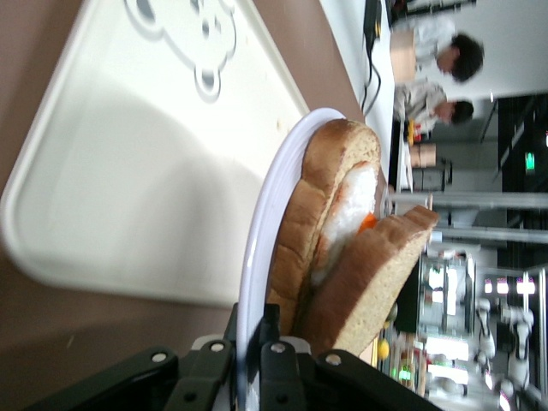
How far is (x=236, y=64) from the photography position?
30.7cm

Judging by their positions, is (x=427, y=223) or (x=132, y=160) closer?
(x=427, y=223)

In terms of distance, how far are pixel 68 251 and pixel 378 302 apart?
16.5 centimetres

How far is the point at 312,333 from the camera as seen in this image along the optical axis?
0.531ft

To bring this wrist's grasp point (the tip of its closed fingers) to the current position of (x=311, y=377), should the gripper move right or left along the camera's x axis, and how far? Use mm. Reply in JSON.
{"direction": "right", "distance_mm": 22}

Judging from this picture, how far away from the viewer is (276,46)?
0.39 metres

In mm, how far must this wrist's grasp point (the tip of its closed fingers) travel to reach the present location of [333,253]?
57

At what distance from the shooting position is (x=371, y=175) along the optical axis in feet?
0.65

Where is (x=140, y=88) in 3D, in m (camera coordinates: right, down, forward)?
(-0.086, -0.076, 0.208)

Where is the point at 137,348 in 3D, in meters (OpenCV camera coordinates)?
(-0.091, 0.092, 0.216)

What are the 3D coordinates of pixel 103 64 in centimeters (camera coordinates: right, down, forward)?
(-9.7, -8.1, 18.4)

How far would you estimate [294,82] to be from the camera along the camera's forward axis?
412 mm

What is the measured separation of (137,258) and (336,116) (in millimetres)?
151

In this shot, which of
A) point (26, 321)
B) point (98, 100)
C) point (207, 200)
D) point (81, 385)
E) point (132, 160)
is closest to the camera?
point (81, 385)

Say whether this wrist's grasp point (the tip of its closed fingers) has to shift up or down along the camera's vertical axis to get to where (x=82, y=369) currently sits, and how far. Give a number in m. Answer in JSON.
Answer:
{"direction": "down", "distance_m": 0.026}

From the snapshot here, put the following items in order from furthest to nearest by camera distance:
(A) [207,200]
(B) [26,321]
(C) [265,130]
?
(C) [265,130] > (A) [207,200] > (B) [26,321]

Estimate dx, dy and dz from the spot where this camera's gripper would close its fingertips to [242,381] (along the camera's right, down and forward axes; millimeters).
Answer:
(-2, 2, -41)

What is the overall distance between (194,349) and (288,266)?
61 millimetres

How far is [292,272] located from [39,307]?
4.89 inches

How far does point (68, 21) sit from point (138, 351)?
0.20 m

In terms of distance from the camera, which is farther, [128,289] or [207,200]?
[207,200]

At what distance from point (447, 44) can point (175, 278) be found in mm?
2310

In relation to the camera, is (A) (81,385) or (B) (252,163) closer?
(A) (81,385)

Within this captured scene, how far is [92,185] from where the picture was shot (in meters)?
0.18

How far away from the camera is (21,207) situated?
0.486 ft

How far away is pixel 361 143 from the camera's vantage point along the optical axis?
181 millimetres

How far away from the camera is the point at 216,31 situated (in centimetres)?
27.6
